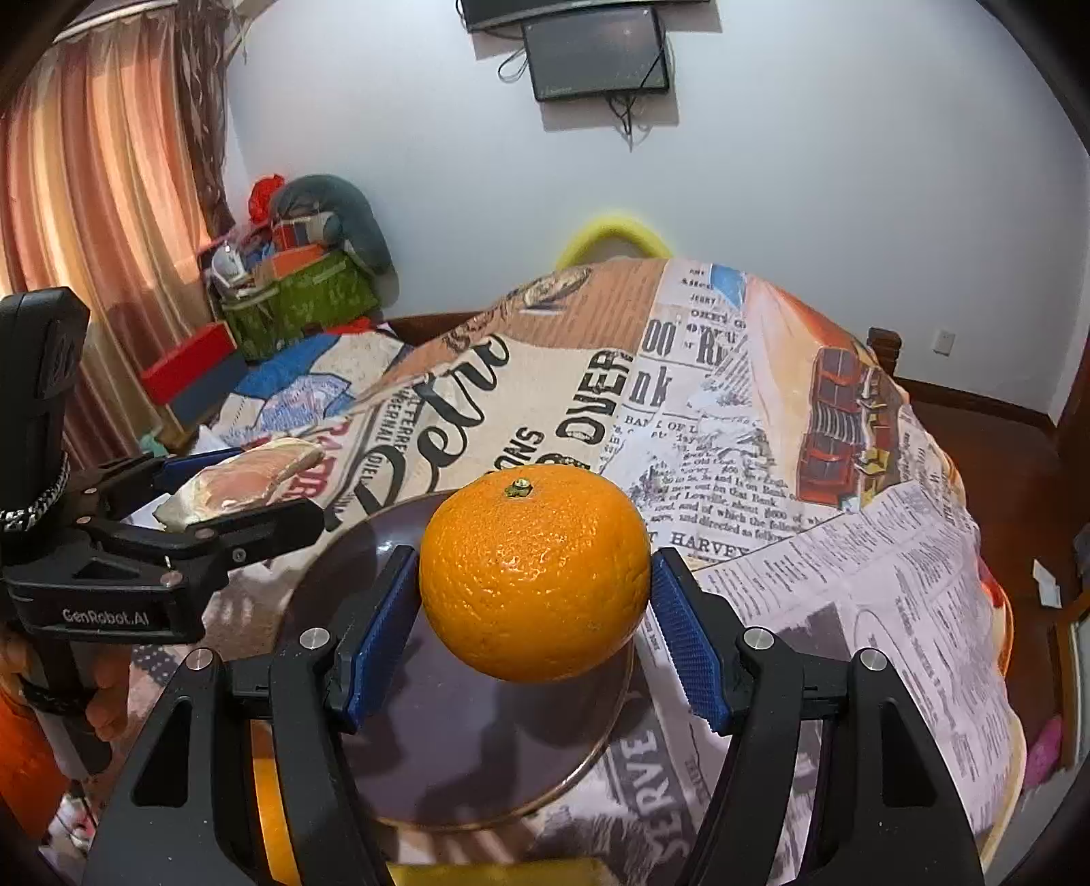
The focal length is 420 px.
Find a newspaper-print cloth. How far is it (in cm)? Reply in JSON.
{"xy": [762, 444], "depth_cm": 28.9}
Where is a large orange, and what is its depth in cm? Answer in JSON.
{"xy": [535, 558], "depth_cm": 9.3}
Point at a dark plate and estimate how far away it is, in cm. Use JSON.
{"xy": [463, 749], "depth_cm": 15.7}
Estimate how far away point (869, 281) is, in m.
0.957
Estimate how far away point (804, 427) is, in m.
0.298
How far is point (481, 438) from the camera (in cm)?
35.2
